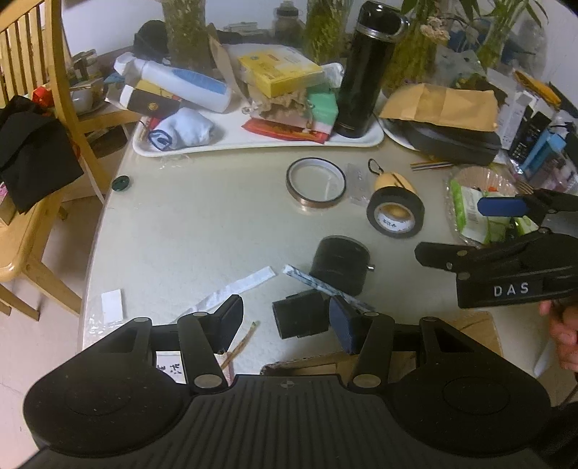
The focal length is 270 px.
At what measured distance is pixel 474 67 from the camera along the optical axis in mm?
433

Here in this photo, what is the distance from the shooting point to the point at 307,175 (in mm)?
380

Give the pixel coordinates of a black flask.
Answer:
(368, 68)

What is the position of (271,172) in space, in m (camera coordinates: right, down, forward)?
(-0.022, -0.099, 0.378)

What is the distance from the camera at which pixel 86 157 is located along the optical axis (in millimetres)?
530

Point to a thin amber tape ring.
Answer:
(316, 182)

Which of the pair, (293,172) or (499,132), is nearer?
(293,172)

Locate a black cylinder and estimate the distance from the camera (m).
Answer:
(339, 263), 0.254 m

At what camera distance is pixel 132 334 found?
0.266ft

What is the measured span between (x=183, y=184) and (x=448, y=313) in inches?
15.67

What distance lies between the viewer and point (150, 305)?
26.6 cm

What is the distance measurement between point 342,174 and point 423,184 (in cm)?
15.0

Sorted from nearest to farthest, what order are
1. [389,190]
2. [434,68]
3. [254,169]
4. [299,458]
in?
[299,458] → [389,190] → [254,169] → [434,68]

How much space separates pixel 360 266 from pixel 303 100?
9.93 inches

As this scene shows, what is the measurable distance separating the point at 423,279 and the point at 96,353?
1.128 ft

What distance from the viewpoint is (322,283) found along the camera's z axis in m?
0.256

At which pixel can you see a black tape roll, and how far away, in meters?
(395, 213), 0.324 meters

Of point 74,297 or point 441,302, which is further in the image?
point 74,297

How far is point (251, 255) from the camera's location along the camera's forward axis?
309mm

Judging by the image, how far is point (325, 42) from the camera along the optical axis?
0.384 metres

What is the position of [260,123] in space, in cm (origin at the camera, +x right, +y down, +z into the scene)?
(-4.3, -19.5, 41.8)

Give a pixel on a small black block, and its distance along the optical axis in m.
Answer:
(299, 319), 0.237 m

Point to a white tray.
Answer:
(252, 144)
